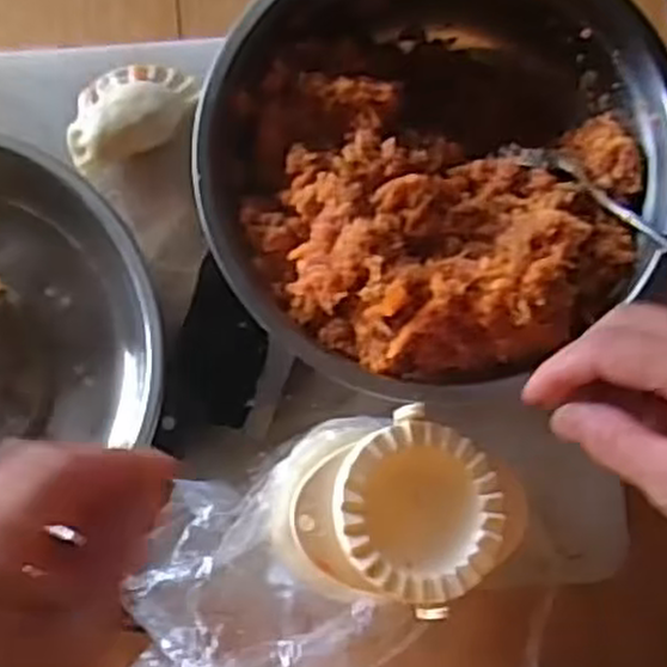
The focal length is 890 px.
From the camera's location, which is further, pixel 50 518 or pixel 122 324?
pixel 122 324

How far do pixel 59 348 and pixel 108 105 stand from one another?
0.418ft

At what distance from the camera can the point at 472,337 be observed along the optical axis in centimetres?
39.0

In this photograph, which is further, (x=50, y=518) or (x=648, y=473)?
(x=648, y=473)

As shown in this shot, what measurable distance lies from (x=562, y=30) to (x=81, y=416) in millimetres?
310

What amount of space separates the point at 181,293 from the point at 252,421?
0.079 meters

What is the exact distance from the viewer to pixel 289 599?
388 mm

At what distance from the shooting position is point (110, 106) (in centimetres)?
46.6

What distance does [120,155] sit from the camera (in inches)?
18.43

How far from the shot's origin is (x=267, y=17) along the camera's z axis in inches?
16.95

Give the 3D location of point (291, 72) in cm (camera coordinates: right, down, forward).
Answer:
(-2.0, -12.5, 43.9)

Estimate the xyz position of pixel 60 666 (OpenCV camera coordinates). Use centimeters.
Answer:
(-8.0, 9.8, 25.3)

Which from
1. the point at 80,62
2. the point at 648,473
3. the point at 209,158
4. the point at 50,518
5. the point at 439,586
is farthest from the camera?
the point at 80,62

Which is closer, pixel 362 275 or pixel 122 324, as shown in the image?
pixel 362 275

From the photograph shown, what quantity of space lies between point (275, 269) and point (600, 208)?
6.18 inches

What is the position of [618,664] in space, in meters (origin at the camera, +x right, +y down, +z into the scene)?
(0.149, 0.172, 0.452)

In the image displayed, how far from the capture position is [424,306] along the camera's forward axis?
0.385m

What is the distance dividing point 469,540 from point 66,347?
0.752ft

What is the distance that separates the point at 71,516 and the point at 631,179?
0.304 metres

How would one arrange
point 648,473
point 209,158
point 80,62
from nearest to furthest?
point 648,473 → point 209,158 → point 80,62

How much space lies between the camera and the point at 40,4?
52.8 centimetres

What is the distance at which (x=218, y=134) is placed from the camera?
1.412 ft

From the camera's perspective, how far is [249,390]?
45.1cm
